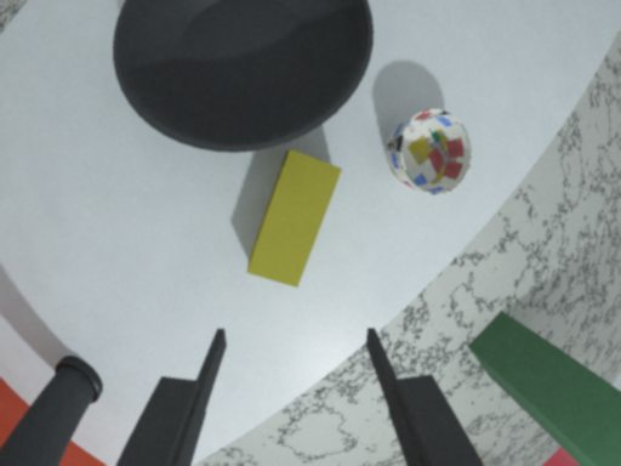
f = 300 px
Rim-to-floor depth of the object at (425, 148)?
roughly 51 mm

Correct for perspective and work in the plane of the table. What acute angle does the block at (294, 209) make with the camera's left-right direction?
roughly 70°

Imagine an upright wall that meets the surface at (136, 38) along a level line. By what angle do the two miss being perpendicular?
roughly 72°

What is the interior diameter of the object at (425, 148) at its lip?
roughly 97 mm

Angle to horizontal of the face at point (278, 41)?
roughly 0°

